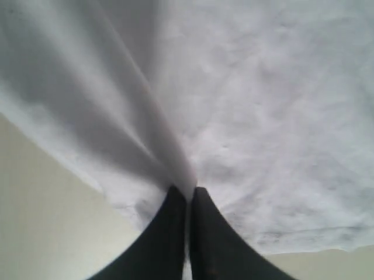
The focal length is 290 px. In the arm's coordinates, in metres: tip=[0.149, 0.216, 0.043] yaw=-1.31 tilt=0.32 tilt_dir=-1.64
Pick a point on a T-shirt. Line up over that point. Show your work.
T-shirt: pixel (263, 116)
Spot straight below the gripper: (161, 151)
Offset right in the picture ~ 0.065 m
Offset up in the picture ~ 0.014 m
Picture right, in the arm's axes = (cos(yaw), sin(yaw)) = (cos(-1.31), sin(-1.31)) = (0.258, -0.966)
Picture up, in the arm's axes = (-sin(yaw), cos(yaw)) = (0.966, 0.258)
Move = offset right * picture right + offset up * picture up = 0.065 * (0.258, -0.966) + 0.014 * (0.966, 0.258) = (0.030, -0.059) m
Target = tip + move = (0.149, 0.216) + (0.030, -0.059) = (0.179, 0.157) m
Length of the move = sqrt(0.030**2 + (-0.059)**2) = 0.066 m
Lined up before moving (within 0.02 m)? 0.066 >= 0.02, so no
